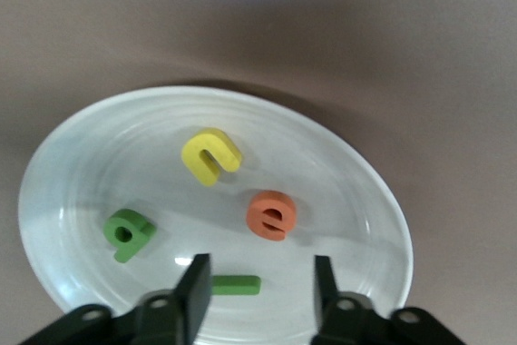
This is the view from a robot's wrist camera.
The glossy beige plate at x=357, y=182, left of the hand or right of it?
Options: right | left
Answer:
right
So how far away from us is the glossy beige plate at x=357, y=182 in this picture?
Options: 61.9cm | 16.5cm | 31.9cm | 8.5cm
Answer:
16.5cm
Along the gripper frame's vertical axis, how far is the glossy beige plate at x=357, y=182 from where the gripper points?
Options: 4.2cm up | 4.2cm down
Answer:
4.2cm up
